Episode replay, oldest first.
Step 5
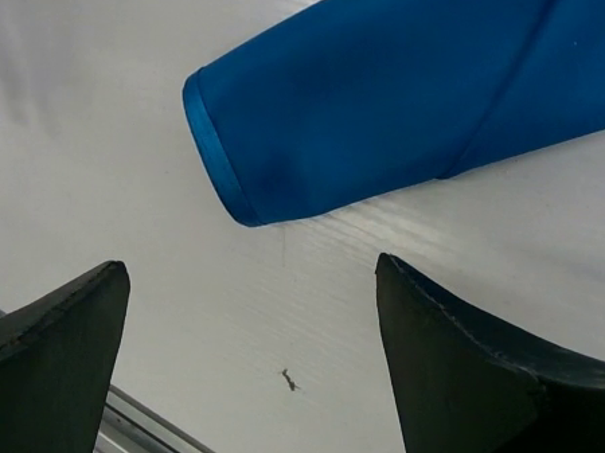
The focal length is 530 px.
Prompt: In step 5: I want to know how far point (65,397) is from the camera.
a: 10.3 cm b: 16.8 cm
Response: a

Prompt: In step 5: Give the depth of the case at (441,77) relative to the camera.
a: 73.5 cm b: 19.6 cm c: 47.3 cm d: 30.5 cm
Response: b

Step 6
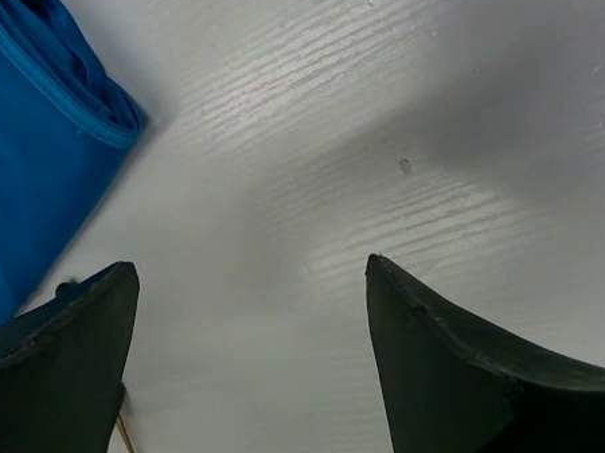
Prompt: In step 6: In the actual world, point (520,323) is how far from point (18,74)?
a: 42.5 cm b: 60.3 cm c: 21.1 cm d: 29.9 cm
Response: c

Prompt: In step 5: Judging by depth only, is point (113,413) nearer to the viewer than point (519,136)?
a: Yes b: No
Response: b

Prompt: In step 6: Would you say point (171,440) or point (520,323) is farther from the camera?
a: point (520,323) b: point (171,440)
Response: b

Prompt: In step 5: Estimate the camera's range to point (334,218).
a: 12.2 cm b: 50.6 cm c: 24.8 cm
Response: c

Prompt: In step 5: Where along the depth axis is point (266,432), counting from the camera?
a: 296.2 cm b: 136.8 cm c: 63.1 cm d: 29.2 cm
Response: d

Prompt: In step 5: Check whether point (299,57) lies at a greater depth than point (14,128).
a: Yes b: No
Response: b

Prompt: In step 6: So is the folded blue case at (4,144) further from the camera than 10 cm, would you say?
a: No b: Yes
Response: b

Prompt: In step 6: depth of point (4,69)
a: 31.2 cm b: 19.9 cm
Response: b

